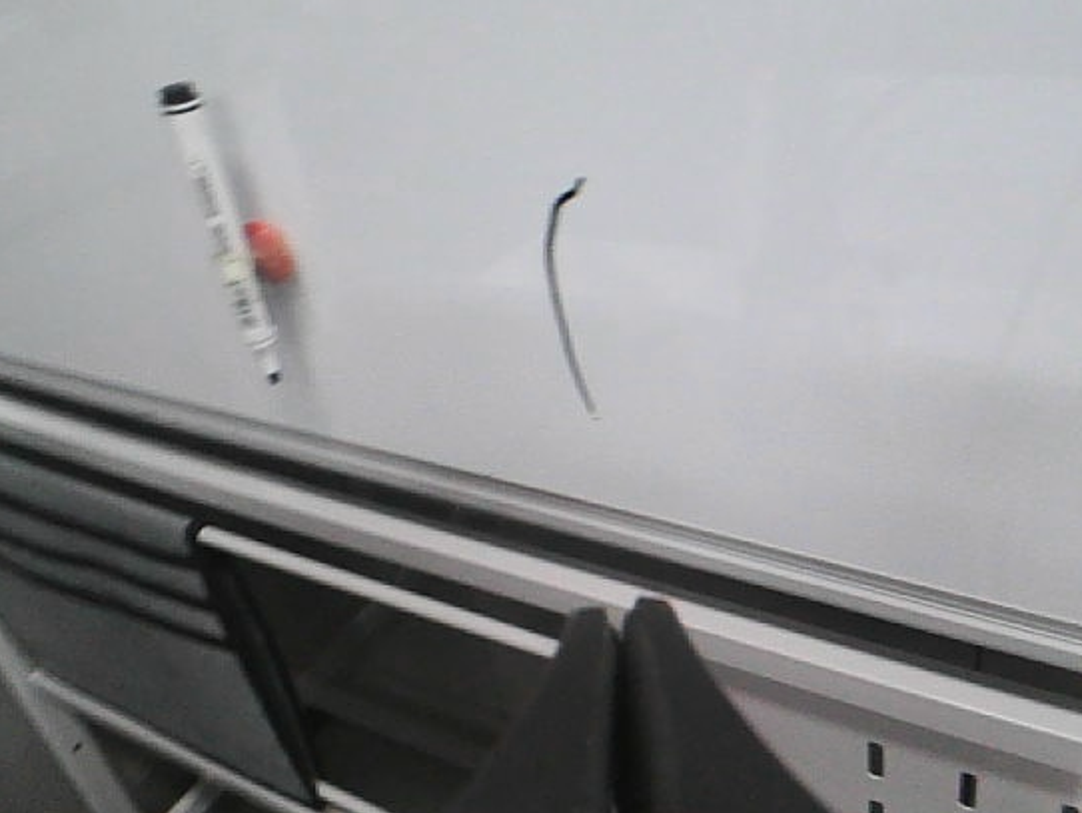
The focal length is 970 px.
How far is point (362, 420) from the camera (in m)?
0.47
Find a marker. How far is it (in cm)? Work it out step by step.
Pixel: (182, 102)
Opposite edges: (175, 85), (272, 381)
Span in the image = √((272 − 175)² + (381 − 85)²) = 311 px
Real span ≈ 13.9 cm
Depth = focal length × real span ÷ span in the image = 970 × 13.9 ÷ 311 = 43.4 cm
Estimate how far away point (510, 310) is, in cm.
38.1
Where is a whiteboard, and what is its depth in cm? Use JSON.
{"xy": [909, 236], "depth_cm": 28.4}
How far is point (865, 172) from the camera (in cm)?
28.0
